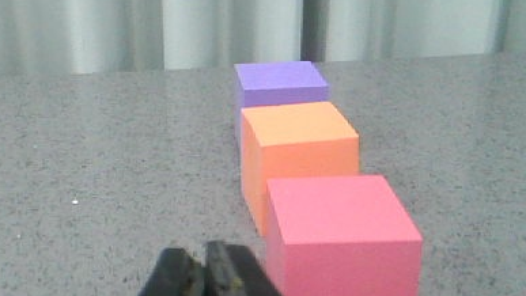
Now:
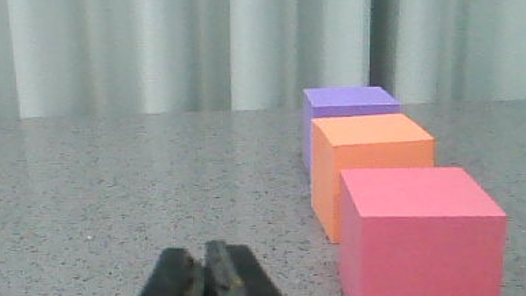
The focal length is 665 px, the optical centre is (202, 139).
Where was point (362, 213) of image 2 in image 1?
[286, 240]
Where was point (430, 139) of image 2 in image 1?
[355, 136]
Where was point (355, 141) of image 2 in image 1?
[283, 140]
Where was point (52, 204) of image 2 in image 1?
out of view
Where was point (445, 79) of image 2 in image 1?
[375, 35]
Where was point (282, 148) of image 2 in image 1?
[214, 119]
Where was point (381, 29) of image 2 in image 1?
out of view
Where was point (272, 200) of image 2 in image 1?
[203, 184]
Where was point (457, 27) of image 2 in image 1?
out of view
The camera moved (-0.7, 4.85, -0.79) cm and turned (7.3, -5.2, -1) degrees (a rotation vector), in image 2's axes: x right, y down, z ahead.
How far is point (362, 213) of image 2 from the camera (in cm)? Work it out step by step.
Match in image 1: (286, 240)
Lens distortion: small
With the camera's turn undone = (286, 240) rotated by (-7.3, 5.2, 1) degrees = (349, 333)
Parallax in y = 333 - 213 = 120 px
Pixels from centre = 333 - 139 = 194 px
Depth = (focal length · move down - pixels from centre · move ahead) / parallax = (665 · 4.85 - 194 · (-0.79)) / 120 = (3225.25 - (-153.26)) / 120 = 3378.51 / 120 = 28.2 cm
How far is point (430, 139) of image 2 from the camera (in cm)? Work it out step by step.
Match in image 1: (355, 136)
Lens distortion: small
With the camera's turn undone = (355, 136) rotated by (-7.3, 5.2, 1) degrees = (421, 226)
Parallax in y = 226 - 139 = 87 px
Pixels from centre = 226 - 139 = 87 px
Depth = (focal length · move down - pixels from centre · move ahead) / parallax = (665 · 4.85 - 87 · (-0.79)) / 87 = (3225.25 - (-68.73)) / 87 = 3293.98 / 87 = 37.9 cm
